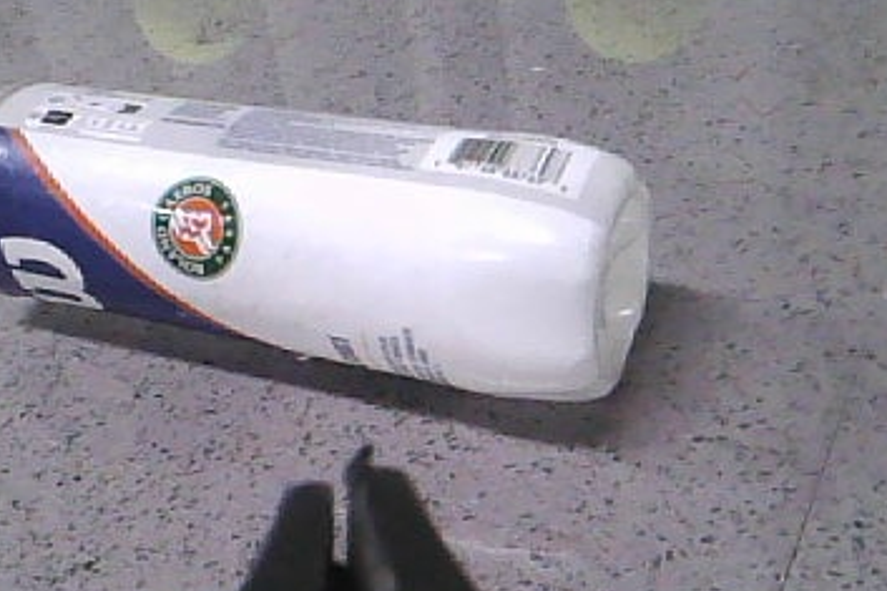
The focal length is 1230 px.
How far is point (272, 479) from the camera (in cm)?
33.6
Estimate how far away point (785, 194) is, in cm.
40.3
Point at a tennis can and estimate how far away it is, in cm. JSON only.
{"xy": [471, 260], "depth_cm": 30.6}
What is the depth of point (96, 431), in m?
0.364
